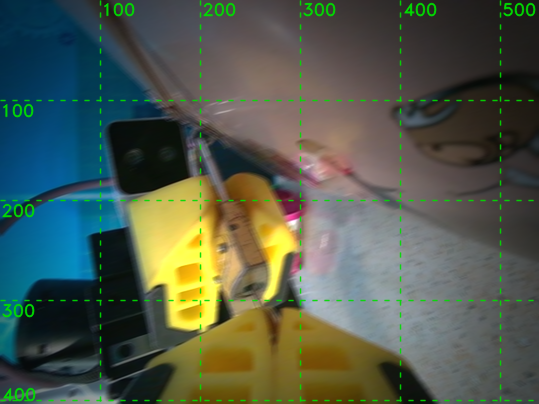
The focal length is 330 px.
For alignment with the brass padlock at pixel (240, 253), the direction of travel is left.
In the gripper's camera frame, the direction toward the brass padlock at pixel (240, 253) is up.
